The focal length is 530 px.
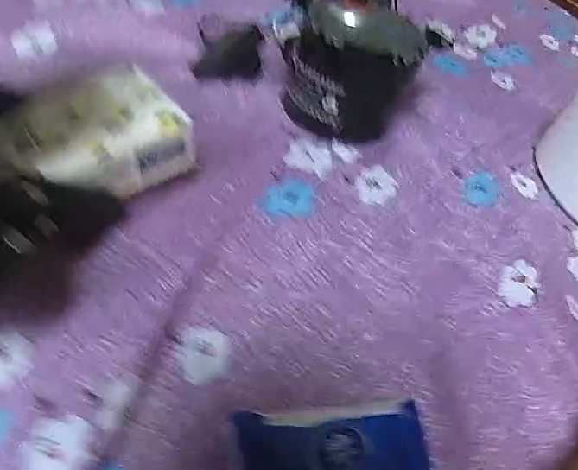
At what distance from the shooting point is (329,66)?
0.22 m

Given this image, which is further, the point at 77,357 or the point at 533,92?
the point at 533,92

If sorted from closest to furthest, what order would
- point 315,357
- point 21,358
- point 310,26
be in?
point 21,358, point 315,357, point 310,26

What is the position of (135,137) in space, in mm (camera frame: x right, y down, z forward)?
(-52, -35, 177)

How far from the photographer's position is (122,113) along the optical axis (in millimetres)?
183

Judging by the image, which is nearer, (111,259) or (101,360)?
(101,360)

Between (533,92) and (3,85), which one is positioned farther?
(533,92)

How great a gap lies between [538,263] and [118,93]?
0.19 meters

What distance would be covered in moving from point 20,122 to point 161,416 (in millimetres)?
121

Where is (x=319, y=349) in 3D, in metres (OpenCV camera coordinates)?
(0.010, 0.038, 0.176)

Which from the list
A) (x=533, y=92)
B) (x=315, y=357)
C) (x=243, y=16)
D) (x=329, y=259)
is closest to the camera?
(x=315, y=357)

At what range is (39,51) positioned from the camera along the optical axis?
24.7 cm

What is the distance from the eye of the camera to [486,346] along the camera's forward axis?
192 mm

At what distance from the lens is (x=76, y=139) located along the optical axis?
6.80 inches

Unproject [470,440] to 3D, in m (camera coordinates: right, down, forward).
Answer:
(0.064, 0.068, 0.167)

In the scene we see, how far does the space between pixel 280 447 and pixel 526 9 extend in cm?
49.8

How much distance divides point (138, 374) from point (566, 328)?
175 millimetres

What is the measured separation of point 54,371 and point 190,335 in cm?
4.5

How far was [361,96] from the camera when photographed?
9.04 inches

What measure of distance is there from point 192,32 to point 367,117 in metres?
0.12

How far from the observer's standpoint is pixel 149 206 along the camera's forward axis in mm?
197

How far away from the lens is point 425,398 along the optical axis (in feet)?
0.56

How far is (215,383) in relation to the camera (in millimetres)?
160
